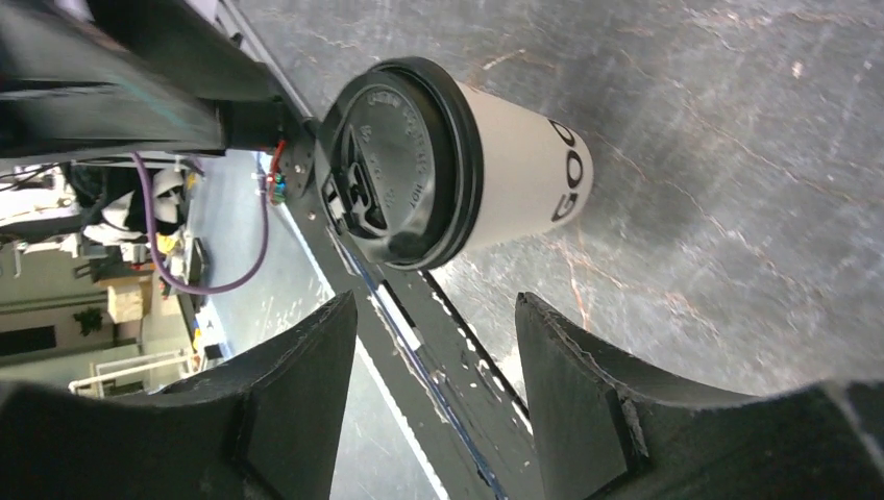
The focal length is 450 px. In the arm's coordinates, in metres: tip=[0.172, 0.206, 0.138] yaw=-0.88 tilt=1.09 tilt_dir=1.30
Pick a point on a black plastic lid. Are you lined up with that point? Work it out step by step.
Black plastic lid: pixel (391, 169)
Where the gripper would land if lowered straight down: (621, 271)
Gap right in the picture ~ -0.036 m
Gap up in the picture ~ 0.046 m
Picture right, in the arm's axes = (cos(yaw), sin(yaw)) = (cos(-0.88), sin(-0.88)) = (0.637, -0.771)
Picture up, in the arm's axes = (-sin(yaw), cos(yaw)) = (0.771, 0.637)
Move = gap right * picture right + gap up * picture up = -0.036 * (0.637, -0.771) + 0.046 * (0.771, 0.637) = (0.013, 0.057) m
Goal = tip + move = (0.172, 0.206) + (0.013, 0.057) = (0.185, 0.263) m
Length of the move = sqrt(0.013**2 + 0.057**2) = 0.058 m
Lined up (within 0.02 m)? 0.058 >= 0.02, so no
